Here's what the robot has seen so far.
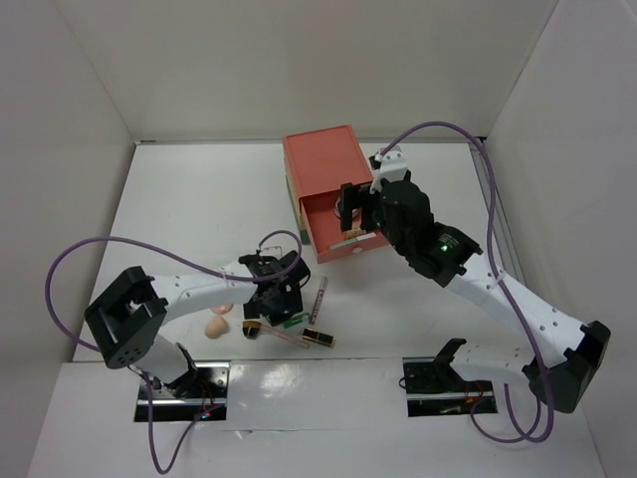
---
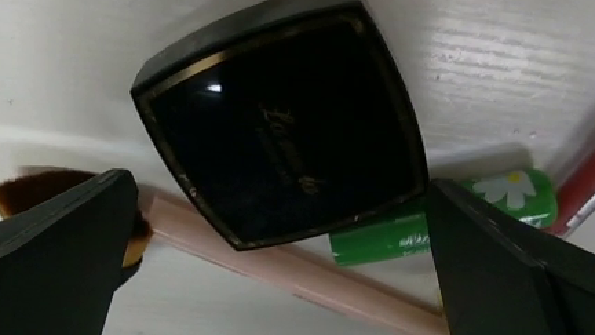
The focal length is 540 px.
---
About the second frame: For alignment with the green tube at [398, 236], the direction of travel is right.
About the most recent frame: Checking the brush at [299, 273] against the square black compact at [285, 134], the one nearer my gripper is the square black compact.
